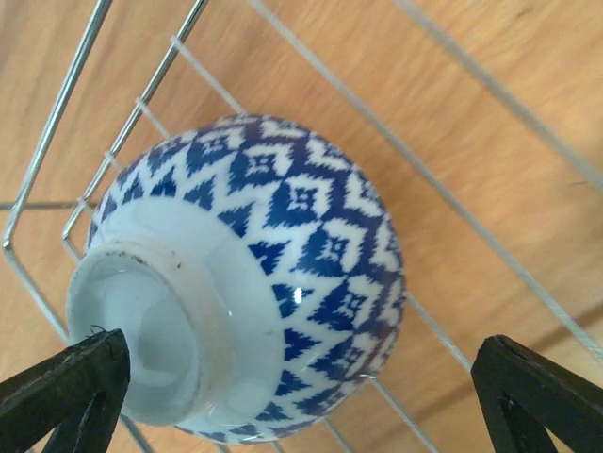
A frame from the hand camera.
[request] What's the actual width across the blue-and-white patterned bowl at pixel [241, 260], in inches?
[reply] 3.2in
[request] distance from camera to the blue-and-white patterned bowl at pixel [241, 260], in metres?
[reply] 0.089m
